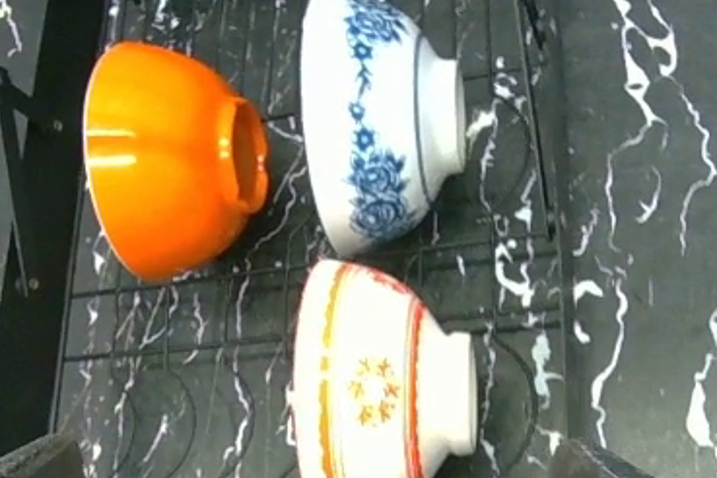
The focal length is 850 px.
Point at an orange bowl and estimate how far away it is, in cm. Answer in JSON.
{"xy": [173, 131], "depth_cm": 37.5}
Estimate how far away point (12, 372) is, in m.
0.432
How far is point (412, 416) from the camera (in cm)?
31.3
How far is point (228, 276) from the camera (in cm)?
46.9
